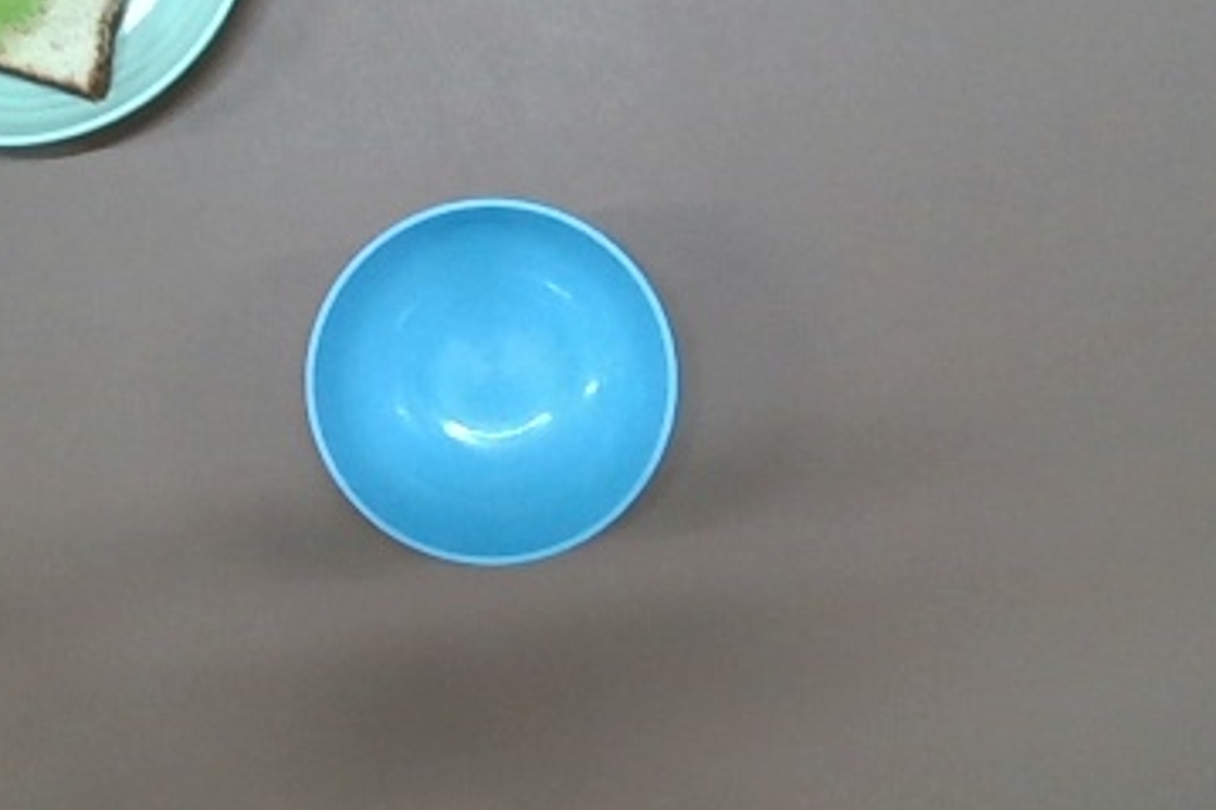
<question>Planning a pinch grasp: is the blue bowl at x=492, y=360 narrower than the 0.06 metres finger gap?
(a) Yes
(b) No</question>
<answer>(b)</answer>
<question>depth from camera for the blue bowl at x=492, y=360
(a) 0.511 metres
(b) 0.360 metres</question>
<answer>(a)</answer>
